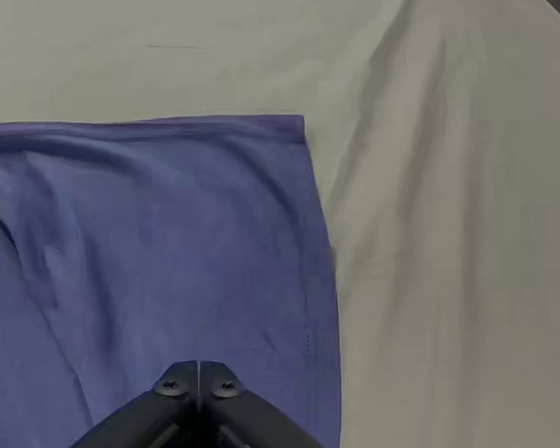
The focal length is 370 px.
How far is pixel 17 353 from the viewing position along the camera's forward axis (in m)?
0.151

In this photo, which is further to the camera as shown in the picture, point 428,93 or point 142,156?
point 428,93

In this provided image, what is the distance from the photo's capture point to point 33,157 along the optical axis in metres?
0.221

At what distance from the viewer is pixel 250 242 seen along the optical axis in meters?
0.208

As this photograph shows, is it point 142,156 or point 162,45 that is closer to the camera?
point 142,156

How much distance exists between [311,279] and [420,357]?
0.247 ft

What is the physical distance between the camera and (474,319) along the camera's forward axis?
202 millimetres

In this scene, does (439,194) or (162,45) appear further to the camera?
(162,45)

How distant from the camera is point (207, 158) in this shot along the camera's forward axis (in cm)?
23.7

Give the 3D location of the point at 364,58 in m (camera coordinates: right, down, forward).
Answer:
(0.087, -0.155, 0.329)

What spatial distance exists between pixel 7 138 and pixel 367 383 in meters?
0.294

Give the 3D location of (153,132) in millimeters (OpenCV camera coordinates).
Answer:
(-88, -66, 246)

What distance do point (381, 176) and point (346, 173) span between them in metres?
0.025

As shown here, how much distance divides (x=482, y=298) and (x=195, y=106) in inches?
9.51

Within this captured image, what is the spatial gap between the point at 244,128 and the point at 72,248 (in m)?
0.142

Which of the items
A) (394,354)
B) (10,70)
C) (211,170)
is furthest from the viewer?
(10,70)

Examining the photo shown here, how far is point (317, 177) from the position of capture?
24.2cm

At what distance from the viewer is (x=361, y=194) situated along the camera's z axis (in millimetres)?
239

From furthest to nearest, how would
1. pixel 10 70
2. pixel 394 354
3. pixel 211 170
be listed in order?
pixel 10 70 > pixel 211 170 > pixel 394 354

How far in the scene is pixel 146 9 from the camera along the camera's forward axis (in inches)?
14.02

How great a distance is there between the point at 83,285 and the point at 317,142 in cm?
18.1

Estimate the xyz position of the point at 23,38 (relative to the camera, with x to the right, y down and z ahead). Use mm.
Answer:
(-287, -218, 316)

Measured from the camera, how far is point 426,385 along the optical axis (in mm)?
179
